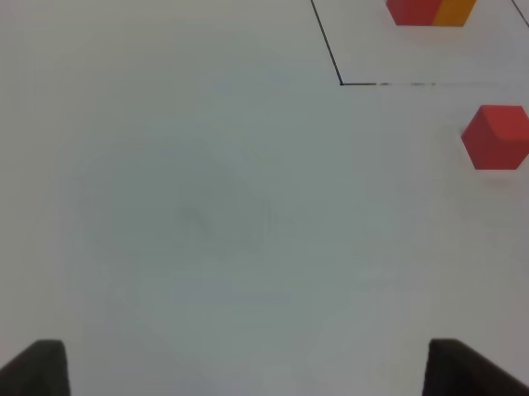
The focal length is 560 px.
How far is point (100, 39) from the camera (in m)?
0.558
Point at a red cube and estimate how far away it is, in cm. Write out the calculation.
Position in the image: (496, 135)
Edge pixels: (495, 105), (495, 169)
Apparent size = 169 − 105 = 64 px
True size ≈ 5.4 cm
Distance = focal length × true size / apparent size = 560 × 5.4 / 64 = 47.2 cm
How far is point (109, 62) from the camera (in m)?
0.538
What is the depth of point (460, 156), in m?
0.501
